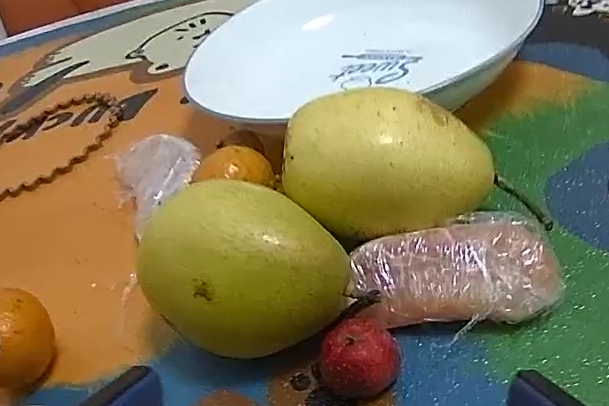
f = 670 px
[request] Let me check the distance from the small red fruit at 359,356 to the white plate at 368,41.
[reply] Around 10 inches, point to point.
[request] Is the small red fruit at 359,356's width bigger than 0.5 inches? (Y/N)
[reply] Y
